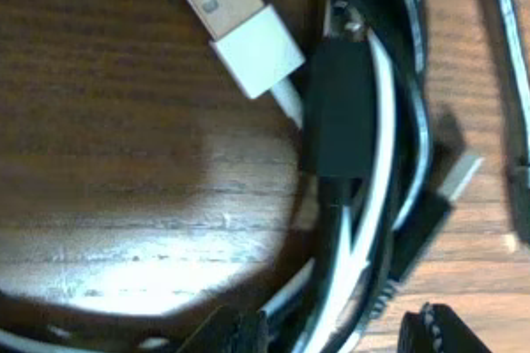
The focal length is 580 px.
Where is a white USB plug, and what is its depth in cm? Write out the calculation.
Pixel: (253, 43)
Opposite edges: (225, 63), (284, 24)
Apparent span = sqrt((284 - 225)^2 + (63 - 24)^2) = 71 px
Physical span ≈ 1.4 cm
Distance = focal length * physical span / apparent span = 580 * 1.4 / 71 = 11.4 cm
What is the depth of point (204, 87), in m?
0.113
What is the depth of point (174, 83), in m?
0.111
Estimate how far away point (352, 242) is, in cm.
12.4
